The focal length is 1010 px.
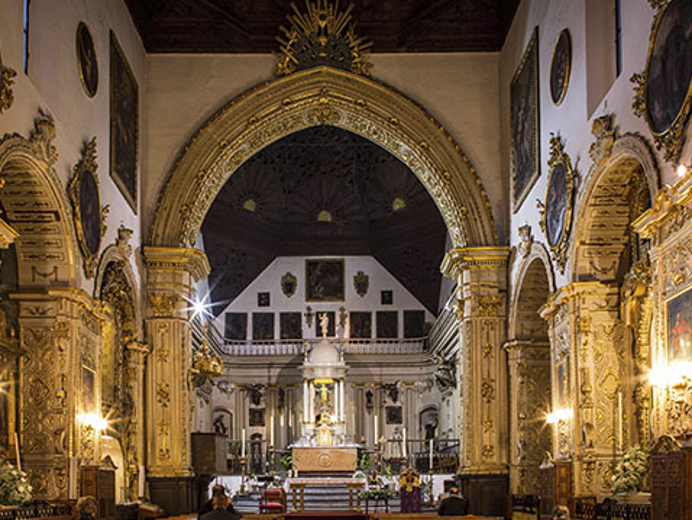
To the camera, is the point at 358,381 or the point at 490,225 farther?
the point at 358,381

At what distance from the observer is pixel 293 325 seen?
4189cm

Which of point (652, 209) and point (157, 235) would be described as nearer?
point (652, 209)

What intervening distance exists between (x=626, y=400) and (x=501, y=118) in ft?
31.3

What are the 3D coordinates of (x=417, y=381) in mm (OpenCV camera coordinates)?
(2882, 4892, 40686)

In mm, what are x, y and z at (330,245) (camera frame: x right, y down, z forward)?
(-629, -596, 41834)

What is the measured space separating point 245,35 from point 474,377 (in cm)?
954

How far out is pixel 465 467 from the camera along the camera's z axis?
74.9 ft

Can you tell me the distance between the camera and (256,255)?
1602 inches

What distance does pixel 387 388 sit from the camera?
40851 millimetres

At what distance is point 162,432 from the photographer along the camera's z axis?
74.7ft

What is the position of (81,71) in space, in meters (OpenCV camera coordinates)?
(-4.62, -3.29, 17.73)

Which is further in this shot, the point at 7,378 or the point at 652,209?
the point at 7,378

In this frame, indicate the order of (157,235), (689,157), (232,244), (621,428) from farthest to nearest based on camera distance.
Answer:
1. (232,244)
2. (157,235)
3. (621,428)
4. (689,157)

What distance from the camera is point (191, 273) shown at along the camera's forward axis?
24.0m

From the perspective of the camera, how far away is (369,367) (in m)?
41.0

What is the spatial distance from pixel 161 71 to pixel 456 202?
771 centimetres

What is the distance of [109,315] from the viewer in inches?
764

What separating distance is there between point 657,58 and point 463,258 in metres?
10.9

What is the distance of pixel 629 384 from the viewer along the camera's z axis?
16345 millimetres

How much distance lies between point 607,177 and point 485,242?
8.13 m

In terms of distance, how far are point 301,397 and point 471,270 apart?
1866 centimetres

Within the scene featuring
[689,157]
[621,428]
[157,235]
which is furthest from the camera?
[157,235]
